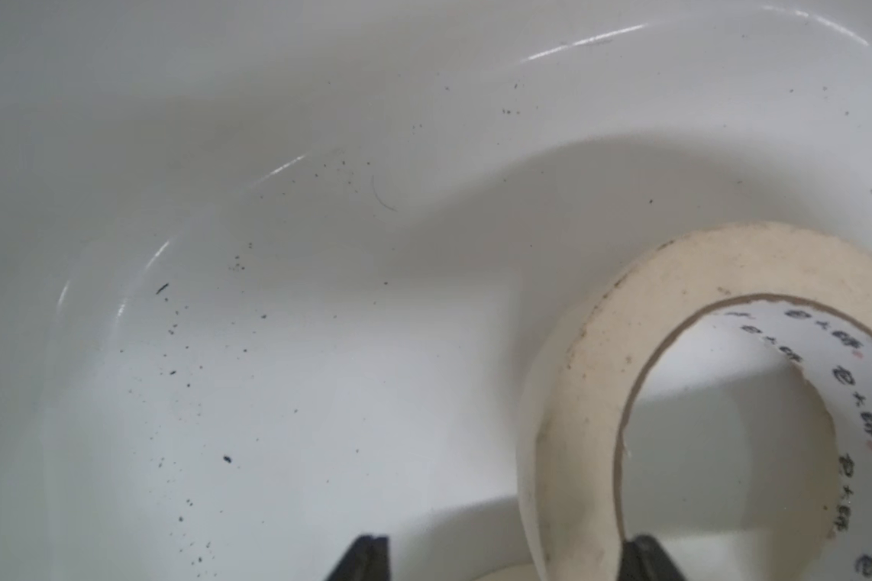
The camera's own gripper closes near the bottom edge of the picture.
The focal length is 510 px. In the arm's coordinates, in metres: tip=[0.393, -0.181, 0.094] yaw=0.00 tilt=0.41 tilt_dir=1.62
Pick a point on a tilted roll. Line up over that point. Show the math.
Tilted roll: at (713, 269)
Where the gripper would land: (514, 504)
Error right in the picture ≈ 0.045 m
Error up in the picture ≈ 0.050 m
Picture right, in the arm's axes = (cos(yaw), sin(yaw)) = (cos(0.00), sin(0.00)) = (1.000, 0.000)
Picture up, in the arm's axes = (-sin(yaw), cos(yaw)) = (0.000, 1.000)
Move = error right · picture right + error up · picture up = 0.045 · (1.000, 0.000) + 0.050 · (0.000, 1.000) = (0.045, 0.050) m
Goal = tip + move = (0.393, -0.181) + (0.045, 0.050) = (0.438, -0.131) m
Distance to move = √(0.045² + 0.050²) = 0.067 m
Already lined up (within 0.02 m)? 0.067 ≥ 0.02, so no
